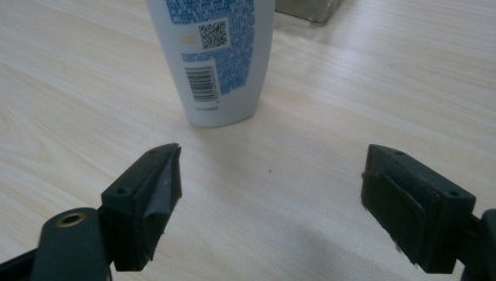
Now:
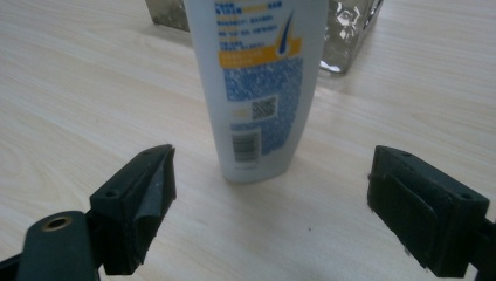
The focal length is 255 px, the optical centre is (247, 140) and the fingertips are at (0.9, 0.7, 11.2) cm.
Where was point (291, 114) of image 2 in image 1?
[248, 46]
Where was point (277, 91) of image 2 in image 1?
[226, 15]
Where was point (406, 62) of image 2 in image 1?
[391, 13]
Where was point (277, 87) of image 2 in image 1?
[225, 8]
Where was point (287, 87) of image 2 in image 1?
[236, 10]
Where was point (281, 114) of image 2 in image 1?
[235, 44]
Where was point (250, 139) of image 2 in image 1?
[206, 73]
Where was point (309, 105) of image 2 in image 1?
[269, 39]
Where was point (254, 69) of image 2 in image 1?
out of view
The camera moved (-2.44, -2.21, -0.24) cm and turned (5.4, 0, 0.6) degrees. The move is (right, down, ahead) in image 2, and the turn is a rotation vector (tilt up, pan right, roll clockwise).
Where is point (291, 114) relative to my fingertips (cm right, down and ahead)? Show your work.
Match in image 1: (248, 46)
Lens distortion: small
With the camera's turn undone = (248, 46) rotated by (-5.4, 0, -0.6) degrees = (247, 72)
Parallax in x = 247 − 291 = -44 px
Pixels from centre = 247 − 247 = 0 px
Depth = (focal length × move right − pixels from centre × move ahead) / parallax = (255 × (-2.44) − 0 × (-0.24)) / (-44) = (-622.2 − 0) / (-44) = -622.2 / (-44) = 14.1 cm
Right of the camera = (x − centre x) × depth / focal length = (291 − 247) × 14.1 / 255 = 2.4 cm
Down from the camera = (y − centre y) × depth / focal length = (114 − 140) × 14.1 / 255 = -1.4 cm
Offset = (right, down, depth) − fingertips = (2.4, -1.4, 14.1) − (0.9, 0.7, 11.2) = (1.5, -2.1, 2.9) cm
Between the fingers? no
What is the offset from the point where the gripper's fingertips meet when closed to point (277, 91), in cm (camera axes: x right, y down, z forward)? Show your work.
Match in image 1: (226, 15)
Lens distortion: small
With the camera's turn undone = (226, 15) rotated by (-5.4, 0, -0.6) degrees = (226, 44)
Parallax in x = 226 − 277 = -51 px
Pixels from centre = 226 − 247 = -21 px
Depth = (focal length × move right − pixels from centre × move ahead) / parallax = (255 × (-2.44) − (-21) × (-0.24)) / (-51) = (-622.2 − 5.04) / (-51) = -627.24 / (-51) = 12.3 cm
Right of the camera = (x − centre x) × depth / focal length = (277 − 247) × 12.3 / 255 = 1.4 cm
Down from the camera = (y − centre y) × depth / focal length = (91 − 140) × 12.3 / 255 = -2.4 cm
Offset = (right, down, depth) − fingertips = (1.4, -2.4, 12.3) − (0.9, 0.7, 11.2) = (0.5, -3.1, 1.1) cm
Between the fingers? no
